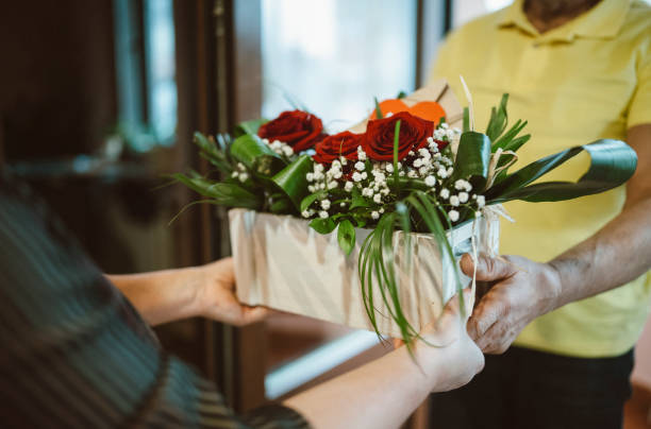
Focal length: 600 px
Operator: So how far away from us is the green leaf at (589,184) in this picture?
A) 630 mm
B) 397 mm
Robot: A
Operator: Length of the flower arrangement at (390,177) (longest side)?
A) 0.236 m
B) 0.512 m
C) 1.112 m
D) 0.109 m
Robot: B
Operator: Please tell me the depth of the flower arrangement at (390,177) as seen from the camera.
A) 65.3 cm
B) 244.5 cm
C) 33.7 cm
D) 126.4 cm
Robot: A
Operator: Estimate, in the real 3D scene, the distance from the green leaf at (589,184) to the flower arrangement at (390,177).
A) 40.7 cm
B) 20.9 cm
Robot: B
